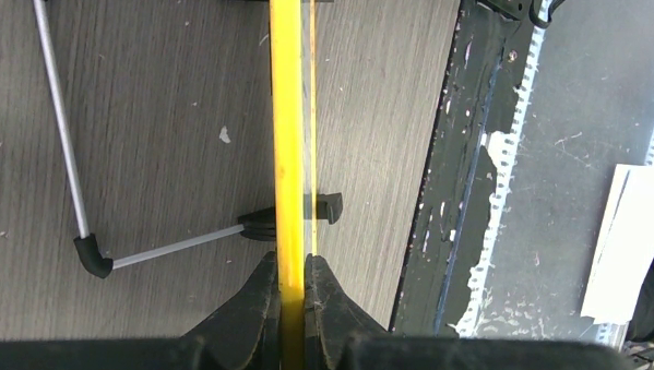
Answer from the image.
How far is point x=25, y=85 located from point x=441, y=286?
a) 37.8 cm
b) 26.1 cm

a)

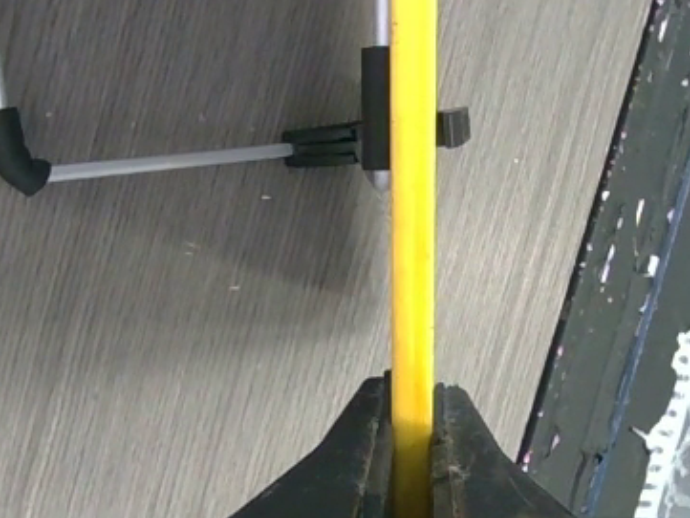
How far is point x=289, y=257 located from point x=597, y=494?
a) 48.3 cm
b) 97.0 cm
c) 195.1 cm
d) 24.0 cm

d)

